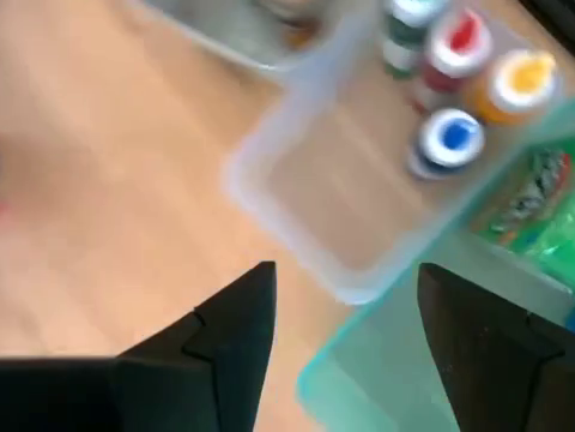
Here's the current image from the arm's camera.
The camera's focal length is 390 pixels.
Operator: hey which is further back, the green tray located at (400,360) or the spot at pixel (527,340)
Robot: The green tray located at (400,360).
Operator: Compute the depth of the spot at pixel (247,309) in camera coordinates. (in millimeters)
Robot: About 77 millimeters.
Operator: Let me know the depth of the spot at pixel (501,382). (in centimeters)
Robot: About 7 centimeters.
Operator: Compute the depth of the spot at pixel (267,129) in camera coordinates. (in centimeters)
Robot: About 32 centimeters.
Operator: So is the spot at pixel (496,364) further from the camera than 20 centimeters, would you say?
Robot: No.
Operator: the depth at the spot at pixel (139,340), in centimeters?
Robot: About 34 centimeters.
